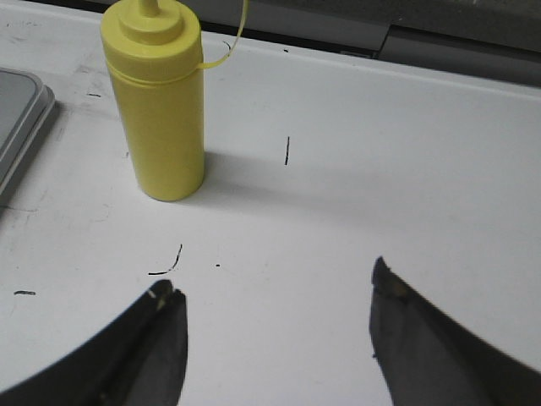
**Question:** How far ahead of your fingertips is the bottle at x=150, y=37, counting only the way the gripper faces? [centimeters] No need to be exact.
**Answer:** 16cm

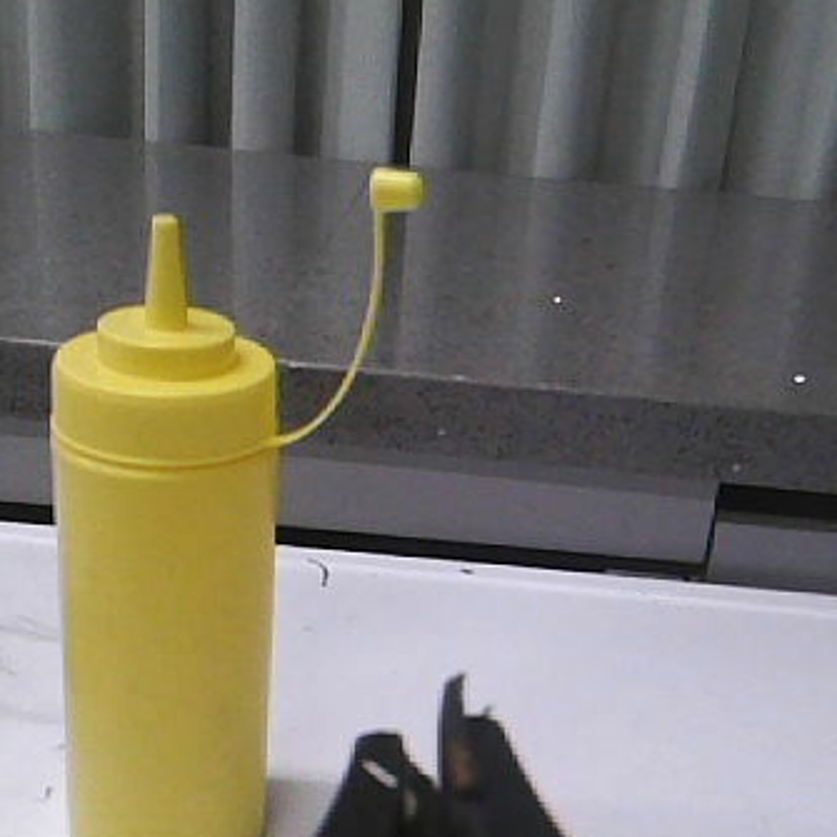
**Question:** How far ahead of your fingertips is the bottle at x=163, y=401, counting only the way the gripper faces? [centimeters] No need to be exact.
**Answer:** 21cm

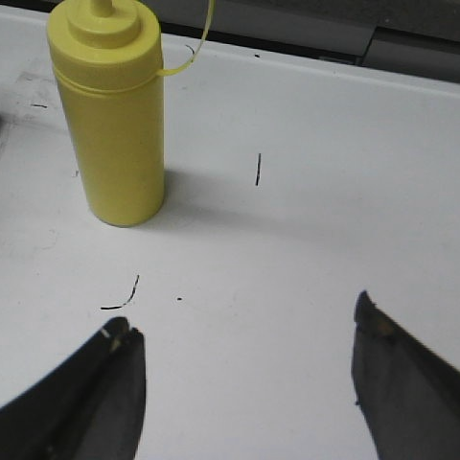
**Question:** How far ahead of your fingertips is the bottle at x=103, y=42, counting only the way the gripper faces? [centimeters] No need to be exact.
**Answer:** 16cm

